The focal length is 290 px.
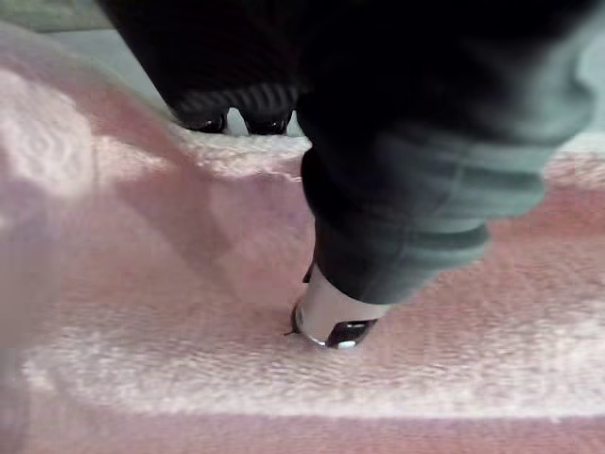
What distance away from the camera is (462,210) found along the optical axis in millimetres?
60

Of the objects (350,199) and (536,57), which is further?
(350,199)

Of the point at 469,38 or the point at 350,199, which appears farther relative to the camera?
the point at 350,199

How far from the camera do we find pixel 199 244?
0.443 ft

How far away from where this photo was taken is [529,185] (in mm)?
60

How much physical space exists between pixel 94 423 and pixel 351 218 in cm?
12.8

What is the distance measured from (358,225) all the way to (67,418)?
0.461 ft

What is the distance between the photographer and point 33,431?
114 mm

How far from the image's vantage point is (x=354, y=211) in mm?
66

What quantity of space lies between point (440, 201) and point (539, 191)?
0.024 metres

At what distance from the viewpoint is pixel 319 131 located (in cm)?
6.2

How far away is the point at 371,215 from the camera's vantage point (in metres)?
0.064

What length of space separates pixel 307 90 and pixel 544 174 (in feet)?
0.297

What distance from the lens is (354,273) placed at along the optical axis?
0.078 m

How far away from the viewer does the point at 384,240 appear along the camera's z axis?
66 mm

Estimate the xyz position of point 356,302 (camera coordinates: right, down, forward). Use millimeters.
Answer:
(13, 18, 79)

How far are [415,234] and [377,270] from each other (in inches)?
0.55

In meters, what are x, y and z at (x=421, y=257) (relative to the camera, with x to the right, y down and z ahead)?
(0.026, 0.005, 0.068)

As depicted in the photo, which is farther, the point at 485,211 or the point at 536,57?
the point at 485,211

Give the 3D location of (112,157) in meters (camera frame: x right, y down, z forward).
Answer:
(-0.106, -0.043, 0.153)
